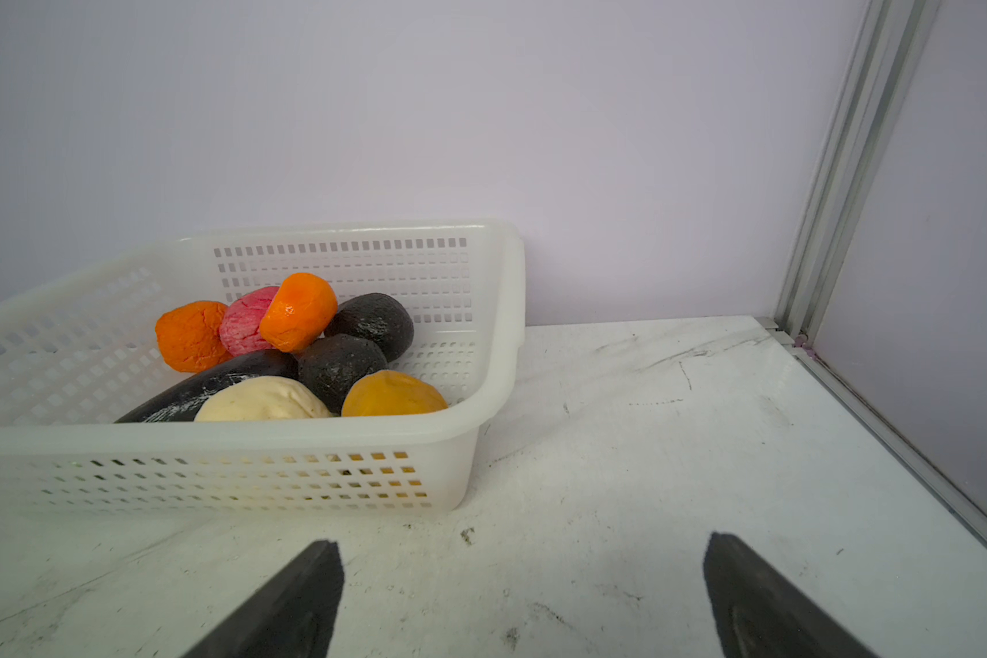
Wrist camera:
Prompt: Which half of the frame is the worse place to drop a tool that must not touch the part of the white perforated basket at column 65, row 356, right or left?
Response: Left

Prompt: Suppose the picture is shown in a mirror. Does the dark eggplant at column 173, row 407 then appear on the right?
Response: Yes

